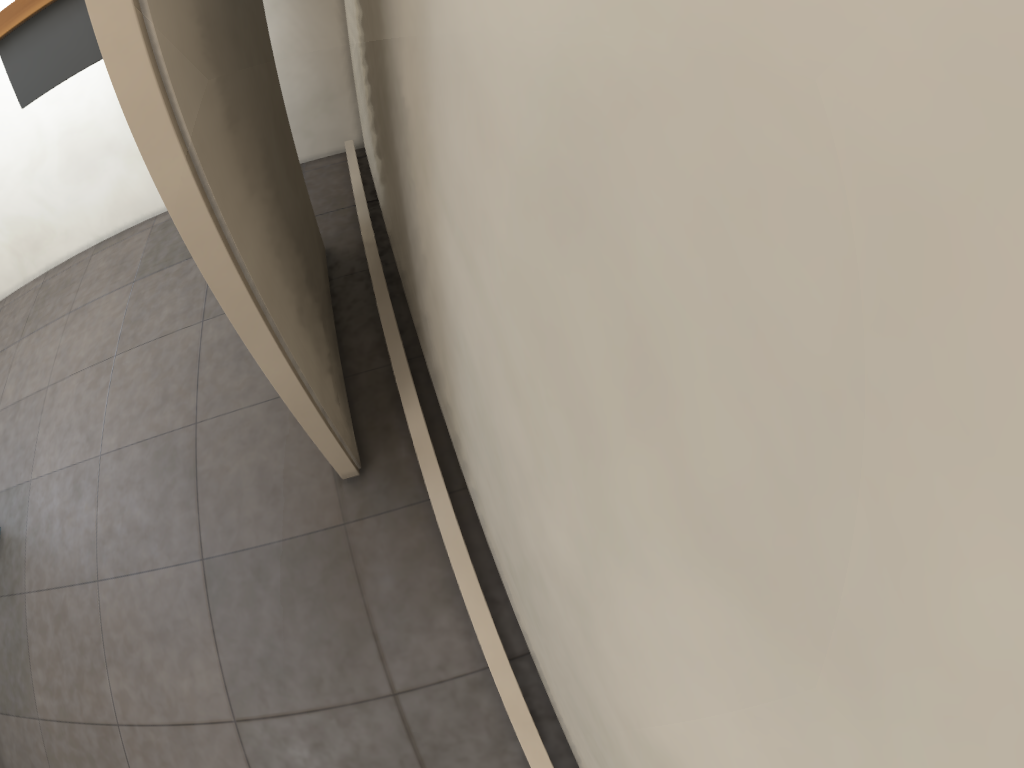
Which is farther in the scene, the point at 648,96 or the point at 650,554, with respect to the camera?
the point at 650,554

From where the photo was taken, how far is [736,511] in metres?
0.10

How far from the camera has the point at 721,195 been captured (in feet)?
0.26

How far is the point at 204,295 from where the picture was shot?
4.304 ft

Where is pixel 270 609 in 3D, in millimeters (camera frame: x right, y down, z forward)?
(-543, 507, 822)

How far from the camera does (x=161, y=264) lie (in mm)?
1405

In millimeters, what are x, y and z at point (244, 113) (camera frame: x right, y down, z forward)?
(-427, -432, 538)

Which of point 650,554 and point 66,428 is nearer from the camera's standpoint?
point 650,554

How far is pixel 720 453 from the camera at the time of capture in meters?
0.10

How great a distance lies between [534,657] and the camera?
2.522ft

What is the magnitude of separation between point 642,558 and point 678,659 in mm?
49

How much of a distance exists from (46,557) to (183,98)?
143.5cm

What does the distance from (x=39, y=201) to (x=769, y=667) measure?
271.9 cm

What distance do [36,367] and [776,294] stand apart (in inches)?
89.24

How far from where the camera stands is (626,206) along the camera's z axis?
0.376ft

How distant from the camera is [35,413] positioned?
1003mm

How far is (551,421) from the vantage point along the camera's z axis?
24.1 cm

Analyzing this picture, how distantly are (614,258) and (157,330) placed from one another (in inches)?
66.25

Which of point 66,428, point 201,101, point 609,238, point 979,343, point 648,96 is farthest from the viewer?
point 66,428

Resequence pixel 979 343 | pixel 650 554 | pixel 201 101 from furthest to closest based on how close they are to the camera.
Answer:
pixel 201 101 > pixel 650 554 > pixel 979 343

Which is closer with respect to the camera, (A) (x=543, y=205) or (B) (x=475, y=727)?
(A) (x=543, y=205)

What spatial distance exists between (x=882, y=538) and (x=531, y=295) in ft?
0.59

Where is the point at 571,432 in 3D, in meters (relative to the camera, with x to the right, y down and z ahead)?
(0.029, 0.023, 0.214)
